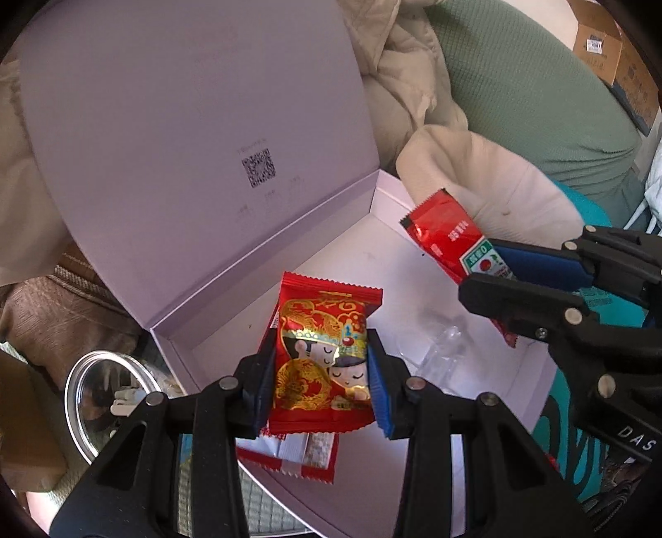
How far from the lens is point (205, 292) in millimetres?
145

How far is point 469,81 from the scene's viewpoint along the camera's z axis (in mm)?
299

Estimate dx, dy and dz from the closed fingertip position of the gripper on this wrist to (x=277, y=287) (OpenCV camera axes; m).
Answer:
(-0.036, -0.017, 0.072)

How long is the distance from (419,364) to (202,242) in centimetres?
17.1

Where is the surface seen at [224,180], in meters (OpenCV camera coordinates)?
(-0.055, -0.048, 0.128)

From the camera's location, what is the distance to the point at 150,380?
96mm

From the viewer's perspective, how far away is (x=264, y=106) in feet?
0.411

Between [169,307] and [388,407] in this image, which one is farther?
[169,307]

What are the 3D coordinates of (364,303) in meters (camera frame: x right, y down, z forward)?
(0.019, 0.018, 0.118)

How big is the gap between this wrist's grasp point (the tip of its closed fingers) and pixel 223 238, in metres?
0.078

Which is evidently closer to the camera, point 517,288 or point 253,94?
point 517,288

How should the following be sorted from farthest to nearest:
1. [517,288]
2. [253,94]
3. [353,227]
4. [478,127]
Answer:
[478,127]
[353,227]
[253,94]
[517,288]

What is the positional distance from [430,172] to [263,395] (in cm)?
15.5

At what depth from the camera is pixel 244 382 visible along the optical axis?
0.078m

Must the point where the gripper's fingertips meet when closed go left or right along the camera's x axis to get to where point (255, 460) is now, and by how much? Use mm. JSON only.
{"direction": "left", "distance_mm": 32}

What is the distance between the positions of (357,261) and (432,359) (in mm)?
105

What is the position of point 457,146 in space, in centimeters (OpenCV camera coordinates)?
(13.5, -12.0, 20.9)

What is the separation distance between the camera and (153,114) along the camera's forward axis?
8.8 cm

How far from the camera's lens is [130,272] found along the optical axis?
10.7 cm

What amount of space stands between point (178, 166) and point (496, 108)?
1.684 feet

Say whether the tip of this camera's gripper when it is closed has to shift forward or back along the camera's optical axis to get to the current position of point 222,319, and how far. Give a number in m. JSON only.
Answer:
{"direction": "forward", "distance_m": 0.045}

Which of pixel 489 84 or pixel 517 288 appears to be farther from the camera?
pixel 489 84

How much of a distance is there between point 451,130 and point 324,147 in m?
0.150

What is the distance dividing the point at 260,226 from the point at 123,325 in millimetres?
132

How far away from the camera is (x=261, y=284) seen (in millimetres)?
189

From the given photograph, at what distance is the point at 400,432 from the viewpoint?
0.210 ft

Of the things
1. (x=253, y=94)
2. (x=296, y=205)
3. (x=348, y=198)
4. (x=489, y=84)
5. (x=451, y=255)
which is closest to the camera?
(x=451, y=255)
